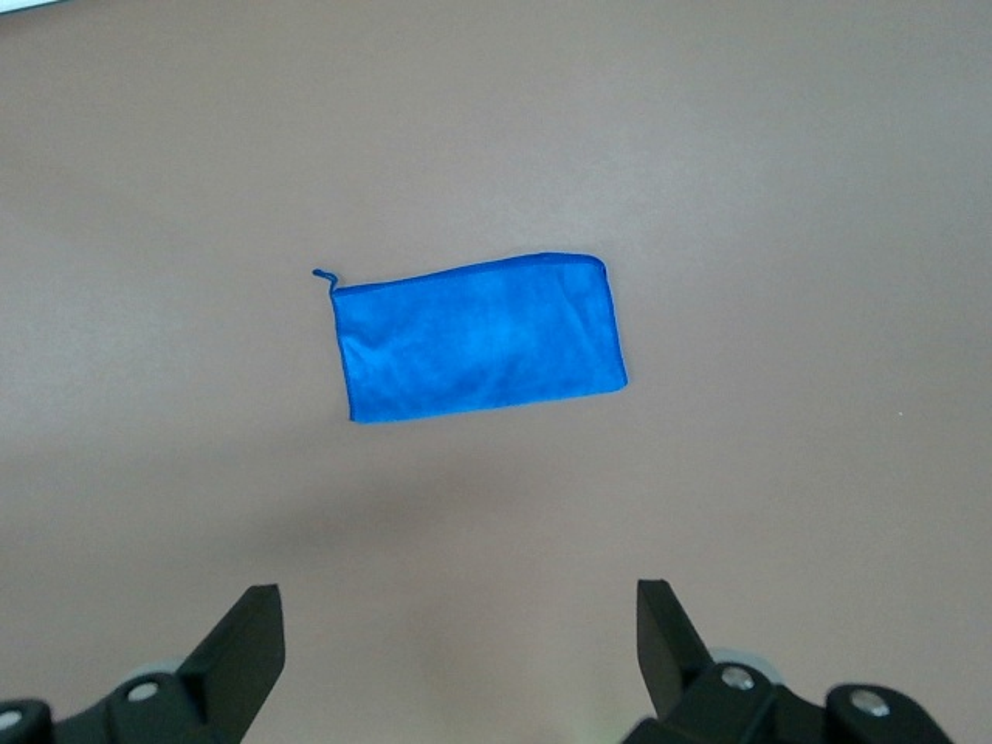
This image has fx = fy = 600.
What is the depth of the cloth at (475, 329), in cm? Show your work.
Actual size ≈ 29.0 cm
Edge pixels: (339, 348), (613, 311)
Size in pixels = √((613 - 339)² + (348 - 311)²) = 276 px
Depth = focal length × actual size / size in pixels = 600 × 29.0 / 276 = 63.0 cm
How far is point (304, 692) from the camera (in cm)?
69.1
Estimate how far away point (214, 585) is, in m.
0.675
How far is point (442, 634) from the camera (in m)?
0.676
